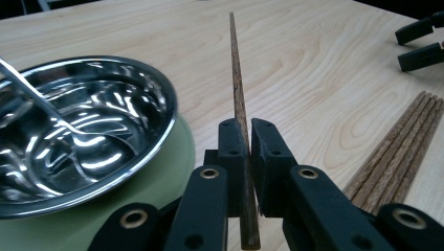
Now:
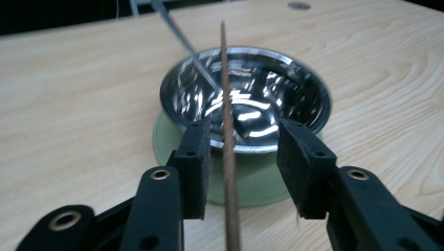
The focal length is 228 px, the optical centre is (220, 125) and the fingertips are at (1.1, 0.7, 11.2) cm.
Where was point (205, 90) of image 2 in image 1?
[39, 125]
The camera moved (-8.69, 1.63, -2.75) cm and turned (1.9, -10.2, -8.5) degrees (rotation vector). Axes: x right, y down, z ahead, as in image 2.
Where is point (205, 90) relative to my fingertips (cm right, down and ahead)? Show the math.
Same point in image 1: (39, 125)
Lens distortion: small
Corrected for the turn = (39, 125) rotated by (-1.9, 10.2, 8.5) degrees = (99, 111)
Shift in x = 99 - 205 = -106 px
Pixels from centre = 99 - 220 = -121 px
Depth = (focal length * move right - pixels from centre * move ahead) / shift = (228 * (-8.69) - (-121) * (-2.75)) / (-106) = (-1981.32 - 332.75) / (-106) = -2314.07 / (-106) = 21.8 cm
Right of the camera = (x - centre x) * depth / focal length = (205 - 220) * 21.8 / 228 = -1.4 cm
Down from the camera = (y - centre y) * depth / focal length = (90 - 125) * 21.8 / 228 = -3.3 cm
Offset = (right, down, depth) - fingertips = (-1.4, -3.3, 21.8) - (1.1, 0.7, 11.2) = (-2.5, -4.0, 10.6) cm
Between the fingers? no
